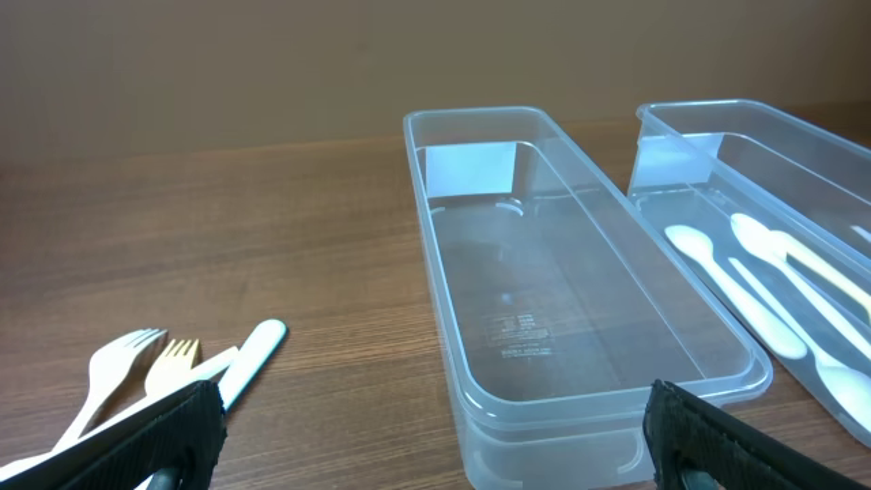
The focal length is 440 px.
For the shortest reach from an image edge to the white handle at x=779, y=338, should the arm enter from the right or left edge?
Answer: right
To tap the white handle on the edge farthest from the gripper, which edge should the gripper aim for, left or right as seen by the camera?
Answer: right
